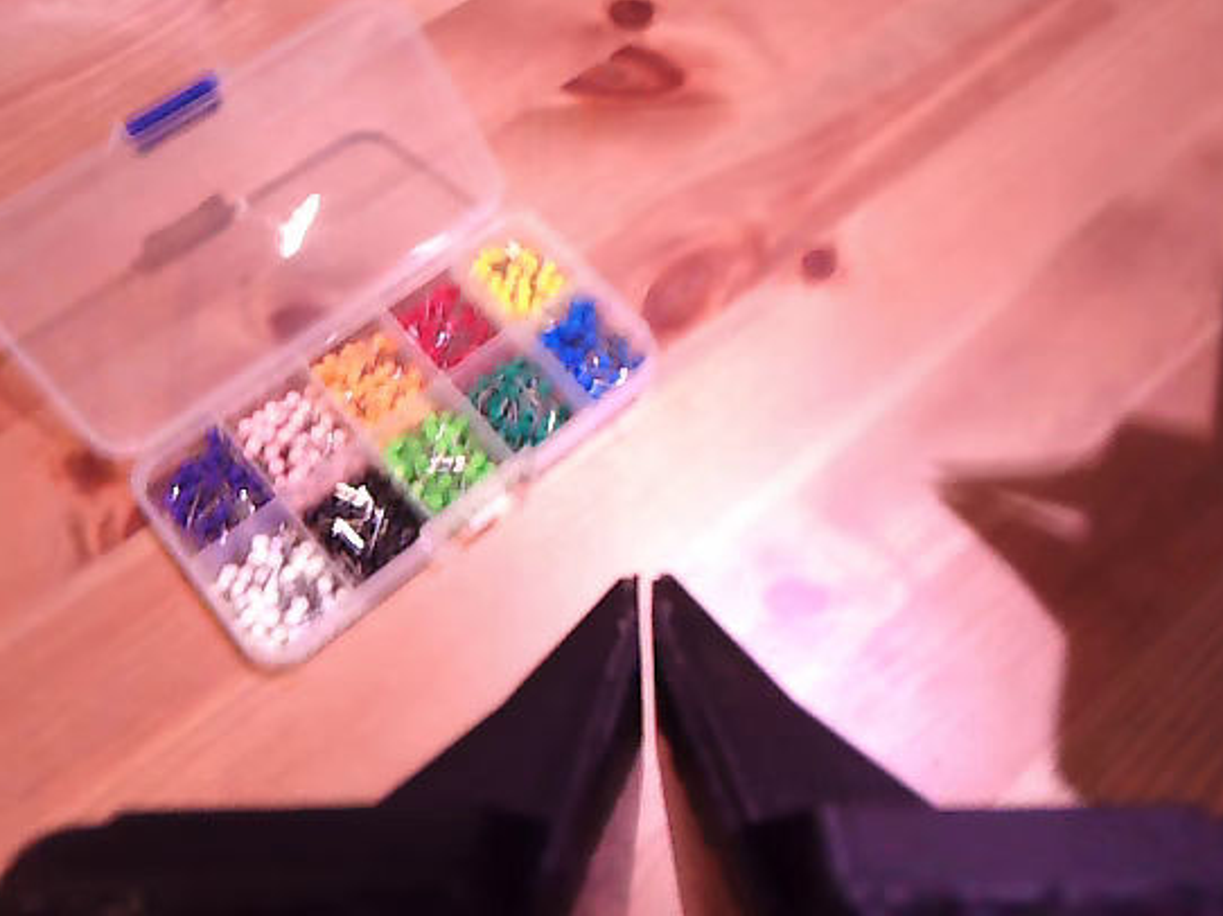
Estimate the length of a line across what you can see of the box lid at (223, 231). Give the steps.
Real size ≈ 14.8 cm
Edge pixels: (23, 361), (450, 85)
Size in pixels = √((450 − 23)² + (361 − 85)²) = 508 px
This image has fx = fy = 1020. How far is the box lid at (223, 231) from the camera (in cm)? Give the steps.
Depth = focal length × real size ÷ size in pixels = 1020 × 14.8 ÷ 508 = 29.7 cm
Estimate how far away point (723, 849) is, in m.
0.083
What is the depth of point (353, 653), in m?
0.249
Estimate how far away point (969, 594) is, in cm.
26.0
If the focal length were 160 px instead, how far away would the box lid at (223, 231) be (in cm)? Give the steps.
Depth = focal length × real size ÷ size in pixels = 160 × 14.8 ÷ 508 = 4.7 cm
